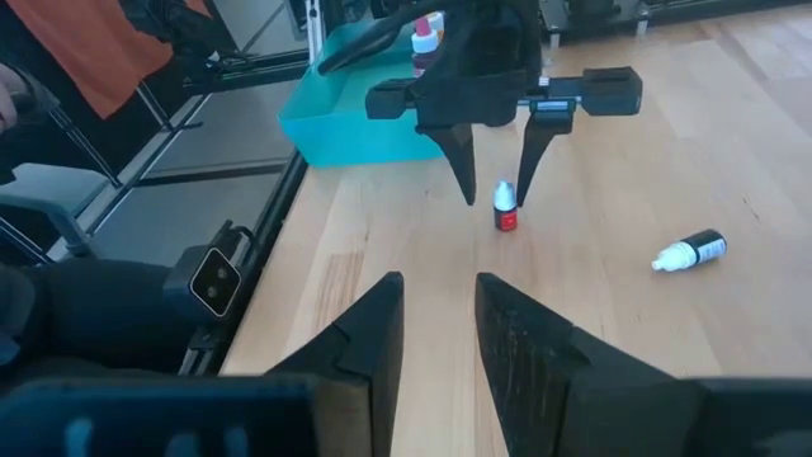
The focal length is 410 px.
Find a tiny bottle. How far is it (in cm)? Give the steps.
Pixel: (703, 246)
Opposite edges: (653, 264), (723, 239)
Span in pixels = √((723 − 653)² + (264 − 239)²) = 74 px
Actual span ≈ 4.8 cm
Depth = focal length × actual span ÷ span in pixels = 410 × 4.8 ÷ 74 = 26.6 cm
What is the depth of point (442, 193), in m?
0.391
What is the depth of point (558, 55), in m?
0.536
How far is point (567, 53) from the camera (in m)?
0.534
